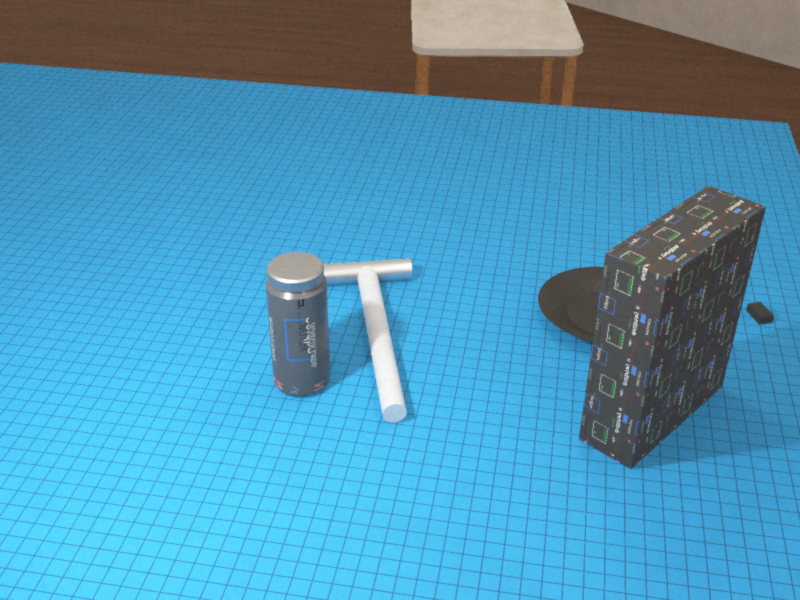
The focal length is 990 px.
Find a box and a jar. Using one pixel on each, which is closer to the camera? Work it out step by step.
Box: pixel (667, 322), depth ≈ 88.1 cm
Jar: pixel (298, 323), depth ≈ 99.4 cm
Comparison: 88.1 < 99.4
Answer: box
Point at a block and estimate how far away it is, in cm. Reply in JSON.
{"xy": [759, 313], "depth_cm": 116.8}
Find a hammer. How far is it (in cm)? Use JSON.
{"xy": [377, 323], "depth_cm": 112.1}
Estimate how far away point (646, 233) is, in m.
0.902
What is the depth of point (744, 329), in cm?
115.9
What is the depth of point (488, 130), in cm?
160.8
